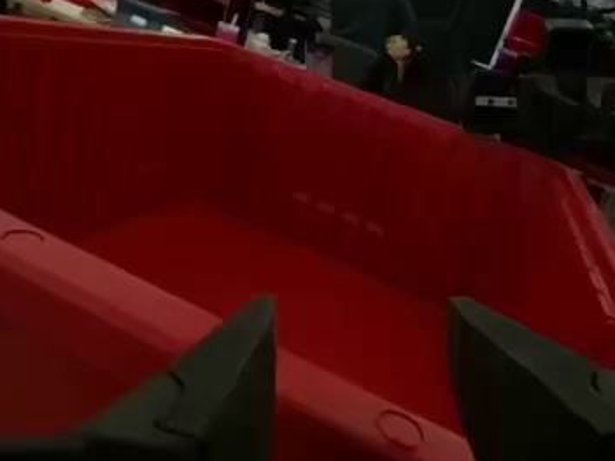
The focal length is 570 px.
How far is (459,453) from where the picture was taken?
0.382 feet

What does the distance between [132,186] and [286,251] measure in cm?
19.3

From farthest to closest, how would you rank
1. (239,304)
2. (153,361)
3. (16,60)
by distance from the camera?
(239,304) > (16,60) > (153,361)

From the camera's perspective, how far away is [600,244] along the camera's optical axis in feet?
1.10

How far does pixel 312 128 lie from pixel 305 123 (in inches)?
0.41

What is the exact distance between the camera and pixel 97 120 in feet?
1.65

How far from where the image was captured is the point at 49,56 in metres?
0.42

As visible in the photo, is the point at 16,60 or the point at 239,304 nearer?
the point at 16,60

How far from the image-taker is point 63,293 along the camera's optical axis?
0.440 feet

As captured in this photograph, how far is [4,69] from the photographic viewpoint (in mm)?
391

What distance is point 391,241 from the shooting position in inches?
26.47

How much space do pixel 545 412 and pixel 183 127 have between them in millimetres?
619

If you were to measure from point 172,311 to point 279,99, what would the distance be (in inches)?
22.10

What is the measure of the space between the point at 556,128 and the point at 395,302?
0.825 ft

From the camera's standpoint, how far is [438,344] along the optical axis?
0.59 metres

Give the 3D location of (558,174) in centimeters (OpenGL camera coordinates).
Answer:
(24.3, 5.4, -54.8)

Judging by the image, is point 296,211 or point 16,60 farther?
point 296,211

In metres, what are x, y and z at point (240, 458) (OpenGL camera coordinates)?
(-0.009, -0.030, -0.075)

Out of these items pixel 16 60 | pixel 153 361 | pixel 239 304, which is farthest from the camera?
pixel 239 304

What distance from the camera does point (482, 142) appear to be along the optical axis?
2.002 ft

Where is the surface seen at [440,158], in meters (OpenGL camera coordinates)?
(0.148, 0.080, -0.630)

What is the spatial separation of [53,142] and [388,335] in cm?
35.5
